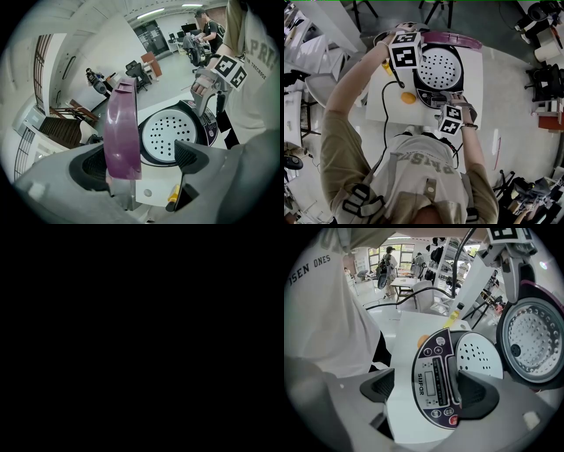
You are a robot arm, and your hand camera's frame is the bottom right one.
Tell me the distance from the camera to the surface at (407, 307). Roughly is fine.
About 1660 mm.
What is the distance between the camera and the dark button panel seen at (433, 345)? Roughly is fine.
About 129 mm.
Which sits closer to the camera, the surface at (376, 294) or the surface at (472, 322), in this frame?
The surface at (472, 322).
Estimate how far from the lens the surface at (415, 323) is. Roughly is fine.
About 437 mm.
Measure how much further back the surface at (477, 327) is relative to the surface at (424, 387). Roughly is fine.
About 1355 mm.
